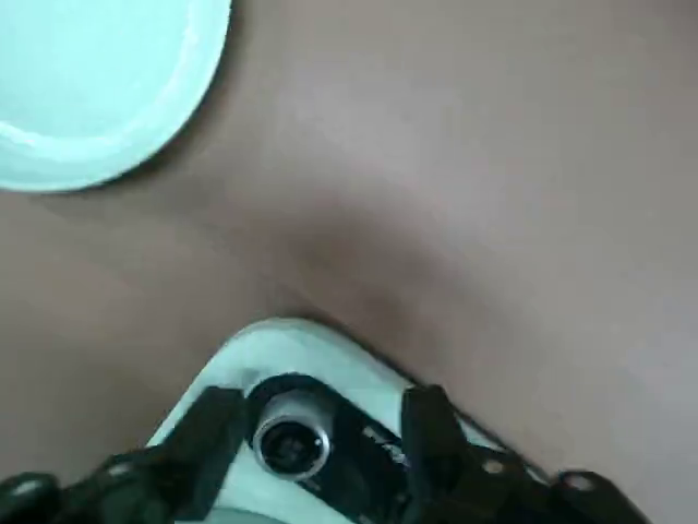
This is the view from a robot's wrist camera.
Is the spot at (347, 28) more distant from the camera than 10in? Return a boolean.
false
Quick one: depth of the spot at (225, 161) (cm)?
Its depth is about 23.1cm.
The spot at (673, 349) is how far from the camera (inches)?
Around 9.6in.
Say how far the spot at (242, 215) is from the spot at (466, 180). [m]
~0.125m
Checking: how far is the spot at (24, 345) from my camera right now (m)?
That's 0.249m.
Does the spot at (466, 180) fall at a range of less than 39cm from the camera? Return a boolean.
true
